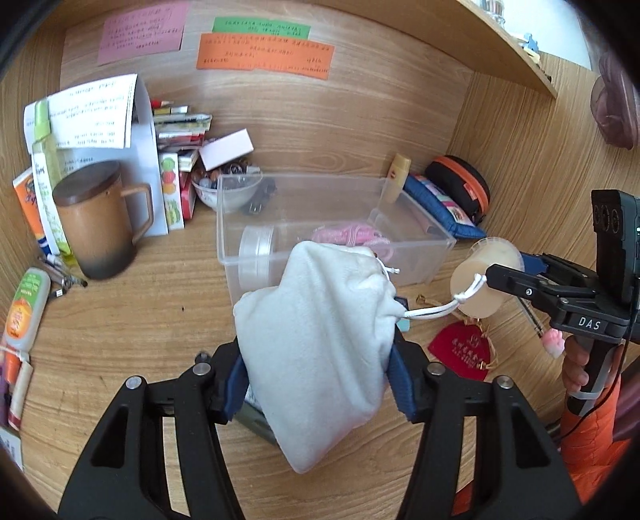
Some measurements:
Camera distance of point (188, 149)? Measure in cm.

26.3

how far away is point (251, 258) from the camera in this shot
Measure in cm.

18.3

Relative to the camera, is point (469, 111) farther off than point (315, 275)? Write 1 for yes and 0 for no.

1

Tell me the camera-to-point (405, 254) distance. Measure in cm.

24.6

